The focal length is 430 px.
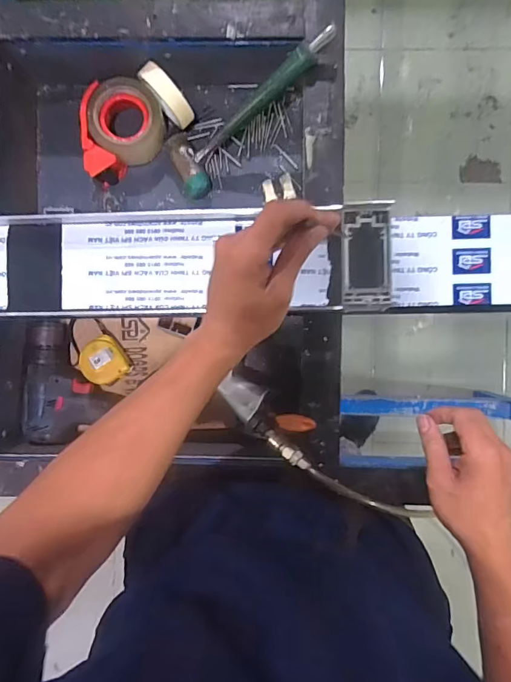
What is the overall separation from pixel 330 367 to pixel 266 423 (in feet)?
0.380

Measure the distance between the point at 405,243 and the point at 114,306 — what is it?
0.348 meters

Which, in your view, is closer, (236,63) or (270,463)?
(270,463)

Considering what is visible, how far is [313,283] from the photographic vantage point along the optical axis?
50.6cm

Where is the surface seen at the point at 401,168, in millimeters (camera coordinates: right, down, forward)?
(453, -536, 1345)

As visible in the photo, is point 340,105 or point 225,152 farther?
point 225,152

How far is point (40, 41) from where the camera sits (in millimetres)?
578

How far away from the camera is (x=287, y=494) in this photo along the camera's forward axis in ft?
1.664

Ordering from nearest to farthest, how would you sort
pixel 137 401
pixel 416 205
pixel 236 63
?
1. pixel 137 401
2. pixel 236 63
3. pixel 416 205

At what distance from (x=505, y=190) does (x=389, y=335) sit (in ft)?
1.894

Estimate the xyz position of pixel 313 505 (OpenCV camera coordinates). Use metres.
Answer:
(0.065, 0.184, 0.485)

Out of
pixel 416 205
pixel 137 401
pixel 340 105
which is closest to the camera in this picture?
pixel 137 401

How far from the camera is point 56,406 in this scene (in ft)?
2.054

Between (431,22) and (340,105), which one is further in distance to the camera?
(431,22)

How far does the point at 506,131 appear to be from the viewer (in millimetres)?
1370

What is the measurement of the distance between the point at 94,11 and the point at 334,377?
22.47 inches

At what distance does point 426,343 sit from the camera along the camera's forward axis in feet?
4.439

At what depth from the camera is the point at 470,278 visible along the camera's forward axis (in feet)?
1.637

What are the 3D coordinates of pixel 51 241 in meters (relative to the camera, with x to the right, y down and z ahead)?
(-0.241, -0.117, 0.511)

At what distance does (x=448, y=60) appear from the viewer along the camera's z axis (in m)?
1.362

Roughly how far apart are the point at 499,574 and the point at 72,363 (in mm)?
606

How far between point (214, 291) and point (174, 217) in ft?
0.608

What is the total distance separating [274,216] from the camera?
1.067ft
